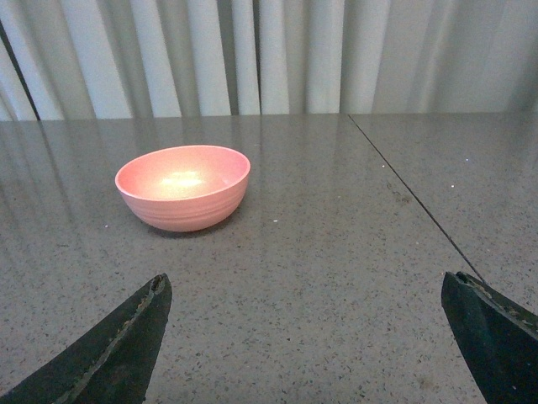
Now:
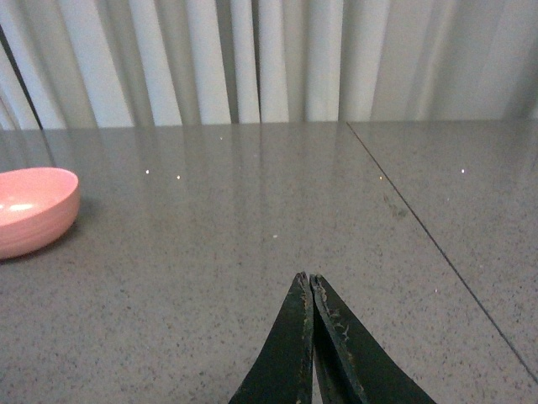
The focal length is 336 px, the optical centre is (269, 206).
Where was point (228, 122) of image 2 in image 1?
[228, 114]
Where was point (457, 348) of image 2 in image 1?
hidden
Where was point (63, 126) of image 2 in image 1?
[61, 118]
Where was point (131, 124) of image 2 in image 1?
[130, 116]
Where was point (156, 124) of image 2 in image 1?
[155, 115]
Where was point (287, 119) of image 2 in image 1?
[287, 111]
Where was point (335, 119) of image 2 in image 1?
[337, 112]
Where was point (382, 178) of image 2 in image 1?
[384, 166]
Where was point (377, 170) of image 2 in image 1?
[379, 159]
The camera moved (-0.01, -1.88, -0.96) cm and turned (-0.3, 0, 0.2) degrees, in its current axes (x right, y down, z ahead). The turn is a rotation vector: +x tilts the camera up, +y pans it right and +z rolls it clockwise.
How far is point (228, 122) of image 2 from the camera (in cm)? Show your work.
In image 1: (228, 114)
Lens distortion: small
With the camera's turn undone = (228, 114) rotated by (0.3, 0, -0.2) degrees = (228, 112)
Parallax in y = 112 - 122 = -10 px
Pixels from centre = 112 - 206 = -94 px
Depth = (focal length * move down - pixels from centre * move ahead) / parallax = (336 * (-1.88) - (-94) * (-0.96)) / (-10) = (-631.68 - 90.24) / (-10) = -721.92 / (-10) = 72.2 cm
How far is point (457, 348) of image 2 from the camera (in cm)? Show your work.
In image 1: hidden, so can't triangulate
Depth: about 24.7 cm
